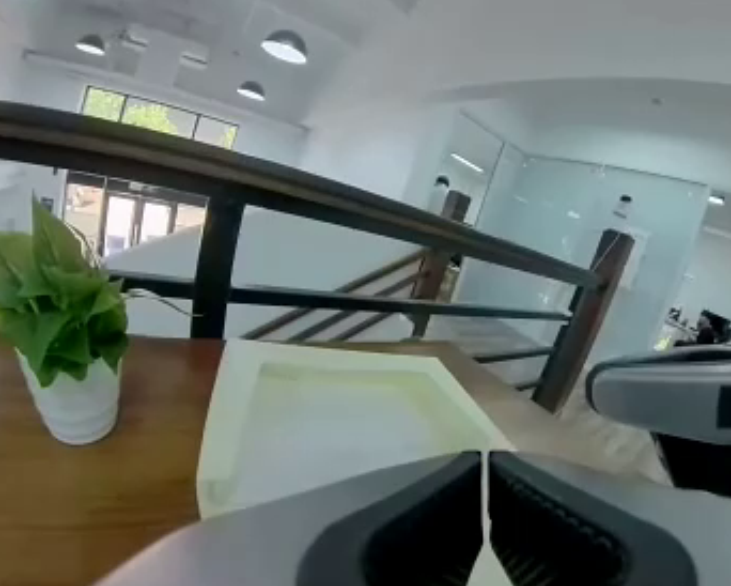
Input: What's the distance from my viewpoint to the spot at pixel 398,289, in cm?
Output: 256.7cm
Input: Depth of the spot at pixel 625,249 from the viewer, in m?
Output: 1.228m
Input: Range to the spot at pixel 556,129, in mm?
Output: 3346mm
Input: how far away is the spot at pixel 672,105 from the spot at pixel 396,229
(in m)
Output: 3.453m
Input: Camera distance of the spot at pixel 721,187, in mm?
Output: 1804mm
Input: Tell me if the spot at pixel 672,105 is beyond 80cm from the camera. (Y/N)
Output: Y
